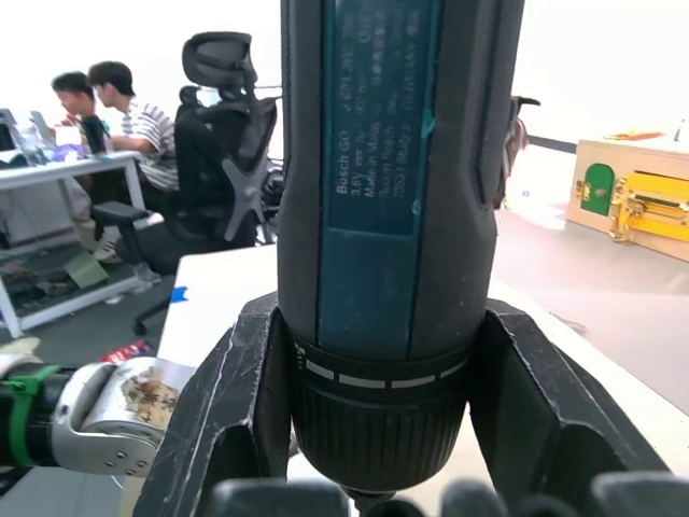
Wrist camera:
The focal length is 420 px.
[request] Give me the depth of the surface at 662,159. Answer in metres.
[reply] 0.544
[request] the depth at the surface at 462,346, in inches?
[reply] 2.8
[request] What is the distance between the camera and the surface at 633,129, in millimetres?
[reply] 655
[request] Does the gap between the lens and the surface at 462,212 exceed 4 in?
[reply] Nope
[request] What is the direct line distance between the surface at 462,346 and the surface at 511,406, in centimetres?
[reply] 1.2
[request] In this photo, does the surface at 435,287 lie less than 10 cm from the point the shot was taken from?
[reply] Yep
